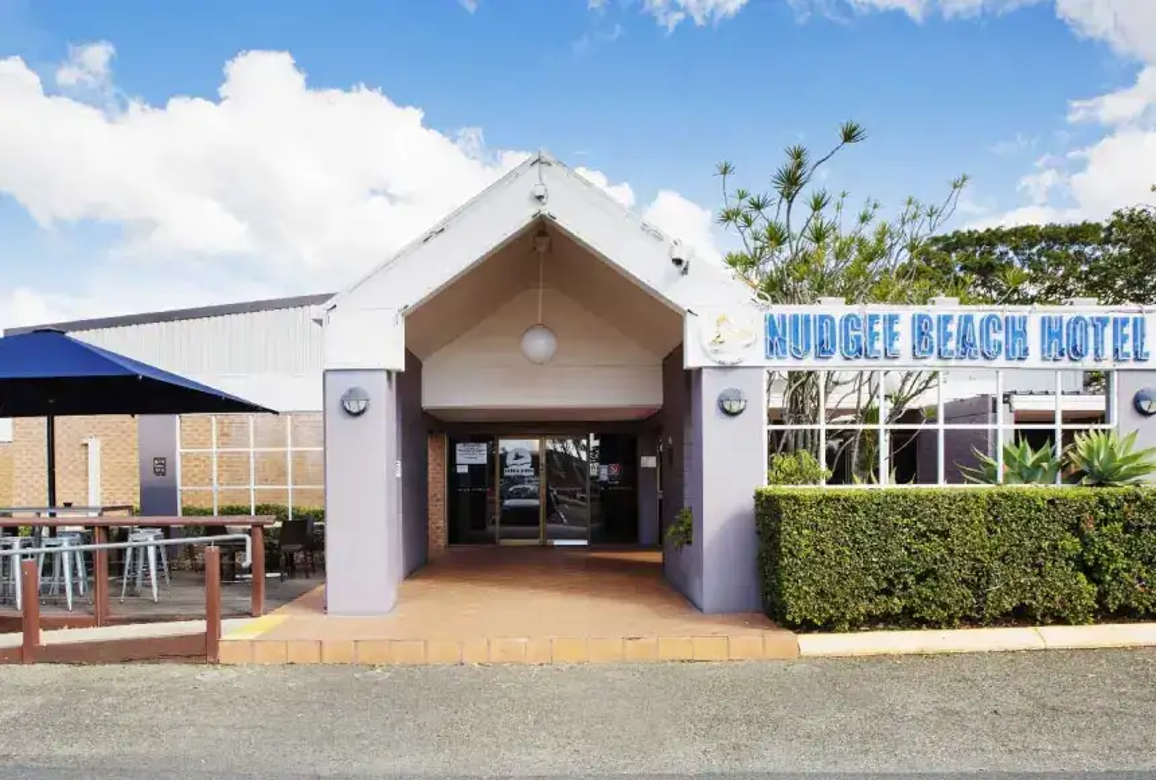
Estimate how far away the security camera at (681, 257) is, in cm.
820.3
